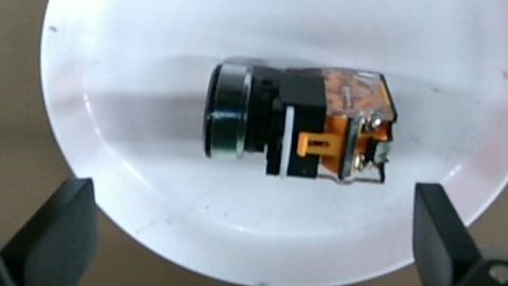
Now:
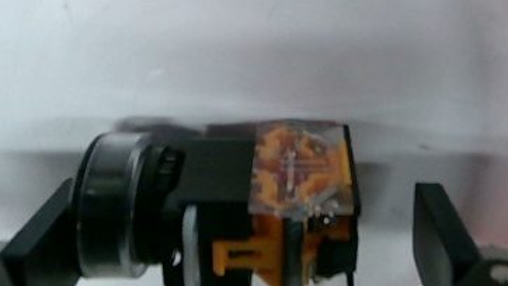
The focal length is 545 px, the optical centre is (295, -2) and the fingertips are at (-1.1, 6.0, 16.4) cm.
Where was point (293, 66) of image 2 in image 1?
[349, 27]
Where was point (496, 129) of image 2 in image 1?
[485, 78]
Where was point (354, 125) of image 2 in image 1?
[387, 74]
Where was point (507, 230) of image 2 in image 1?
[489, 150]
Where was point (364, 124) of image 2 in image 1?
[394, 74]
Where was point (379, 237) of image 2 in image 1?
[400, 155]
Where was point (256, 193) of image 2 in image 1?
[330, 104]
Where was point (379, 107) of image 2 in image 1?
[405, 60]
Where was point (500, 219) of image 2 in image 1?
[483, 143]
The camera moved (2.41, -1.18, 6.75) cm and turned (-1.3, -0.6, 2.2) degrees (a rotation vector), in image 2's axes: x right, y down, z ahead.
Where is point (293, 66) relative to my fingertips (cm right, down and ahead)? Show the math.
Match in image 1: (349, 27)
Lens distortion: small
Without the rotation = (349, 27) rotated by (1.3, 0.6, -2.2) degrees = (356, 12)
Shift in x = 356 - 293 = 63 px
Pixels from centre = 356 - 295 = 61 px
Depth = (focal length × move right - pixels from centre × move ahead) / shift = (545 × 2.41 - 61 × 6.75) / 63 = (1313.45 - 411.75) / 63 = 901.7 / 63 = 14.3 cm
Right of the camera = (x - centre x) × depth / focal length = (293 - 295) × 14.3 / 545 = -0.1 cm
Down from the camera = (y - centre y) × depth / focal length = (66 - (-2)) × 14.3 / 545 = 1.8 cm
From the fingertips = (right, down, depth) - fingertips = (-0.1, 1.8, 14.3) - (-1.1, 6.0, 16.4) = (1.0, -4.2, -2.1) cm
Between the fingers? no
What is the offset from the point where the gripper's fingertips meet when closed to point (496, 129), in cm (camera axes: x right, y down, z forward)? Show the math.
Match in image 1: (485, 78)
Lens distortion: small
Without the rotation = (485, 78) rotated by (1.3, 0.6, -2.2) degrees = (494, 58)
Shift in y = 58 - 129 = -71 px
Pixels from centre = 58 - (-2) = 60 px
Depth = (focal length × move down - pixels from centre × move ahead) / shift = (545 × (-1.18) - 60 × 6.75) / (-71) = (-643.1 - 405) / (-71) = -1048.1 / (-71) = 14.8 cm
Right of the camera = (x - centre x) × depth / focal length = (496 - 295) × 14.8 / 545 = 5.5 cm
Down from the camera = (y - centre y) × depth / focal length = (129 - (-2)) × 14.8 / 545 = 3.6 cm
From the fingertips = (right, down, depth) - fingertips = (5.5, 3.6, 14.8) - (-1.1, 6.0, 16.4) = (6.6, -2.4, -1.6) cm
Between the fingers? no
